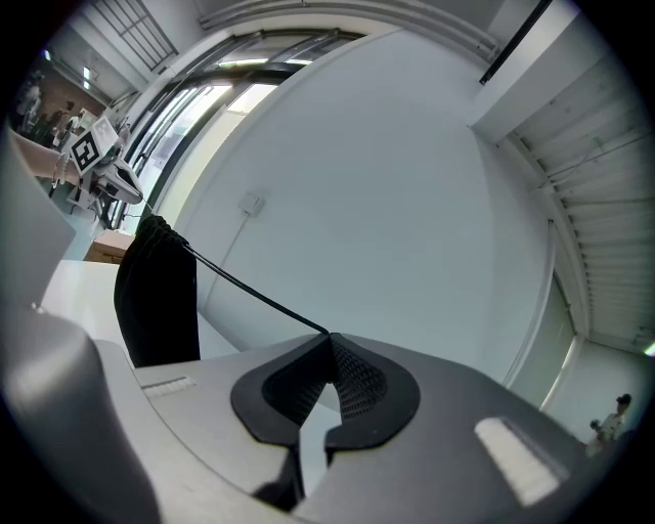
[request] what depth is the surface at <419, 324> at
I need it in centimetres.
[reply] It's about 57.3 cm away.
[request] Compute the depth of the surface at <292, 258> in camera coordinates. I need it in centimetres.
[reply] Somewhere near 60.1 cm.
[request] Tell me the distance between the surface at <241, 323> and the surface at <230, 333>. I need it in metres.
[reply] Estimated: 0.078 m.
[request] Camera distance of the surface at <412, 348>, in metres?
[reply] Roughly 0.568 m.
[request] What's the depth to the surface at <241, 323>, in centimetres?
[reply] I'd say 58.7 cm.
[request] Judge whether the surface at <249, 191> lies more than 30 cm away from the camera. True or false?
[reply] True.
